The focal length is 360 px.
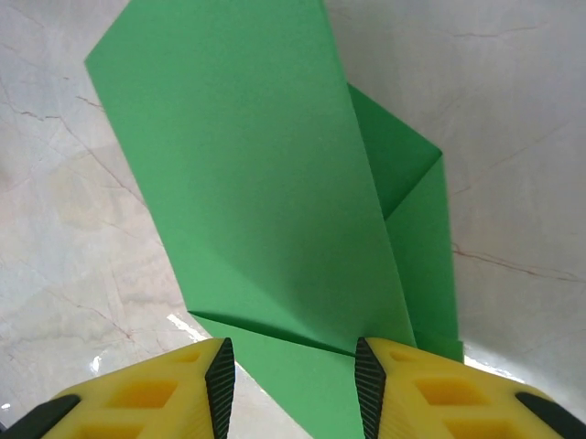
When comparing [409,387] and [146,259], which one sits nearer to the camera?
[409,387]

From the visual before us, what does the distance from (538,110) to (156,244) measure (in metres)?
0.13

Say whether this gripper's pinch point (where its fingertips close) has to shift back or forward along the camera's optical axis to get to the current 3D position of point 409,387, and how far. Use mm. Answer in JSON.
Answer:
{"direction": "back", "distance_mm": 27}

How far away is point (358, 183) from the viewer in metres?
0.07

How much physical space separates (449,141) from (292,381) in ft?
0.29

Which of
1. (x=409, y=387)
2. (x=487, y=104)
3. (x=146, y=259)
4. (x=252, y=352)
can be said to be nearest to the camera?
(x=409, y=387)

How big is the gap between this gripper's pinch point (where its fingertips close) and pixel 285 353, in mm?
23

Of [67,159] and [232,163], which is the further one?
[67,159]

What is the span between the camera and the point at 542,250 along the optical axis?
8.8 centimetres

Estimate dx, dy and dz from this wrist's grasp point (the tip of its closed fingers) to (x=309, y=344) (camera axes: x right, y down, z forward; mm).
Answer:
(5, 1, 12)

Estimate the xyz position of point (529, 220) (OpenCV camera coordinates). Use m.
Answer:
(0.059, 0.000, 0.088)

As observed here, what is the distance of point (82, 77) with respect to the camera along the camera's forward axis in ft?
0.47

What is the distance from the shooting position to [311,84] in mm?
75

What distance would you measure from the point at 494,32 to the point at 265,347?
0.11 m

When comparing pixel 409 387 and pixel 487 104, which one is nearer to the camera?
pixel 409 387

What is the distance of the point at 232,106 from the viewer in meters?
0.09

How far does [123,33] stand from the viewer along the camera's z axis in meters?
0.10

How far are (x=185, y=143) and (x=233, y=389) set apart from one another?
0.230ft

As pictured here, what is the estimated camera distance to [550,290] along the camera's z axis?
0.291ft

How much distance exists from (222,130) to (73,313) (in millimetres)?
149

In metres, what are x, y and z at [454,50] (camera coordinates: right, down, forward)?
(0.040, -0.041, 0.087)

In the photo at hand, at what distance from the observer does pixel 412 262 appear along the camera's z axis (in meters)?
0.09

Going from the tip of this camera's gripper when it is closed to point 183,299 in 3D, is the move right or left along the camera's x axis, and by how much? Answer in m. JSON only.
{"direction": "left", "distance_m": 0.044}

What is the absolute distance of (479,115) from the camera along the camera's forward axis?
0.287ft

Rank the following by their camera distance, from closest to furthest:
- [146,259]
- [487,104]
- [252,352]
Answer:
[487,104] < [252,352] < [146,259]

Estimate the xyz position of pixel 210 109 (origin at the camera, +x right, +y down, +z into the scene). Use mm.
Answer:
(-20, -29, 93)

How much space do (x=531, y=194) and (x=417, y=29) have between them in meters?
0.05
